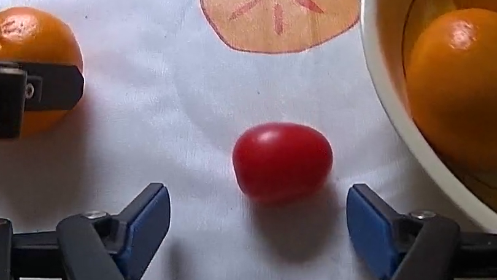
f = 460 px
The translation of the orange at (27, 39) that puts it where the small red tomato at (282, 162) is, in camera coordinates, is 11 centimeters to the right, 5 centimeters down and 2 centimeters back.
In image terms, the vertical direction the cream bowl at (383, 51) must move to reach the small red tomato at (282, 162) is down.
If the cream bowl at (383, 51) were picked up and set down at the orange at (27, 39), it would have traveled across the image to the left.
